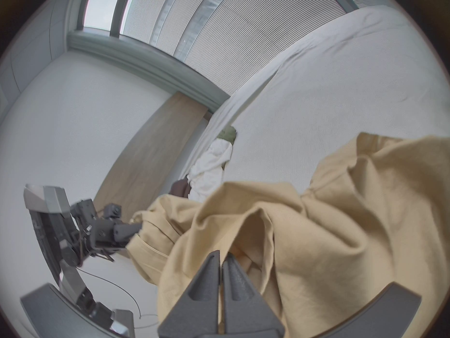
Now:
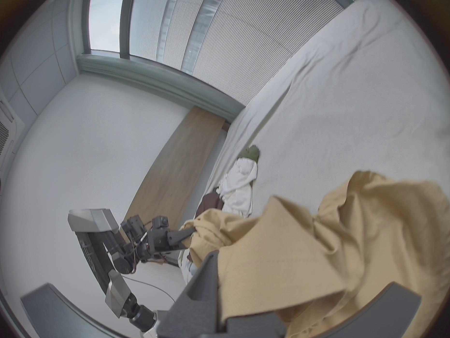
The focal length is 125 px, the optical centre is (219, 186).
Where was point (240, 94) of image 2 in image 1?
[227, 85]
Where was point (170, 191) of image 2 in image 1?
[141, 178]
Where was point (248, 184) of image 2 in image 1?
[220, 165]
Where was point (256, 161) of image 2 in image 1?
[231, 142]
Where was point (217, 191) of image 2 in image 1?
[188, 176]
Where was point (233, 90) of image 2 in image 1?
[220, 79]
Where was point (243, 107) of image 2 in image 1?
[228, 96]
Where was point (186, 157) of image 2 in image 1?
[161, 143]
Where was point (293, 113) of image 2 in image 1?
[277, 92]
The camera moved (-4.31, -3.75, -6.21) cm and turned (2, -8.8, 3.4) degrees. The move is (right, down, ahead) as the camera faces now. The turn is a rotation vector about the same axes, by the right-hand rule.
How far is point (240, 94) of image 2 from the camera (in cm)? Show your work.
In image 1: (227, 85)
Lens distortion: too large to triangulate
Depth ≈ 108.0 cm
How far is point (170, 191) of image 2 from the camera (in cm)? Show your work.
In image 1: (141, 178)
Lens distortion: too large to triangulate
Depth ≈ 93.5 cm
